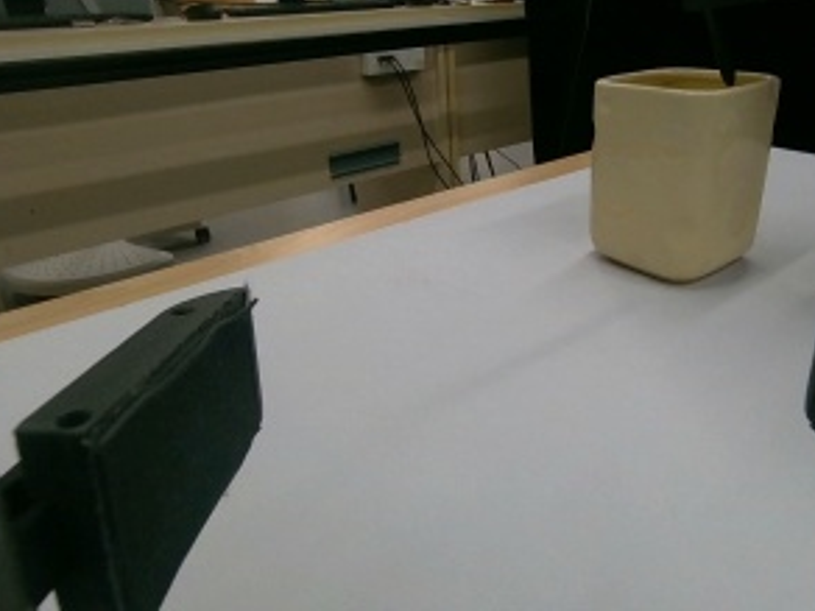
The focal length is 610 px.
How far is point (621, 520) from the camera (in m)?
0.20
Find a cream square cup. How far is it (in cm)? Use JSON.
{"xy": [682, 171], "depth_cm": 31.7}
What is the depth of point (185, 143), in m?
1.30
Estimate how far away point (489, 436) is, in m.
0.24
